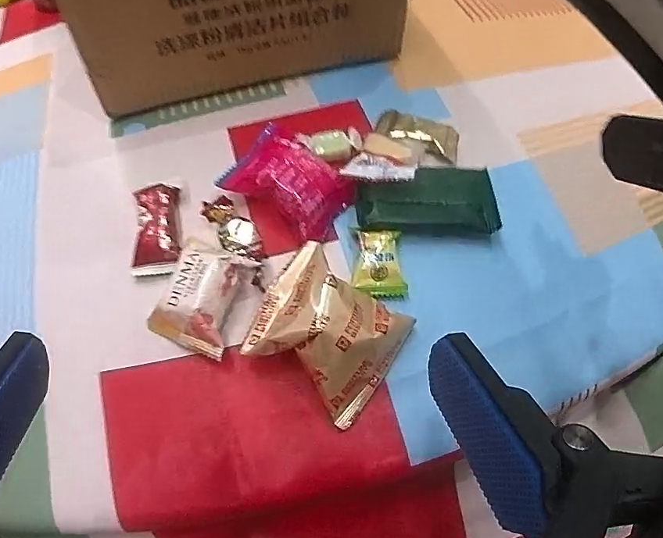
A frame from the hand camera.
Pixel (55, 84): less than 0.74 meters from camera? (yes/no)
Yes

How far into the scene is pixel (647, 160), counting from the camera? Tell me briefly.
The distance between the lens and pixel (647, 160) is 0.108 meters.

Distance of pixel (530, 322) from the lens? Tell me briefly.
The distance from the camera to pixel (530, 322) is 0.266 meters.

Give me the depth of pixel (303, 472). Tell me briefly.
The distance from the camera to pixel (303, 472) is 0.229 meters.

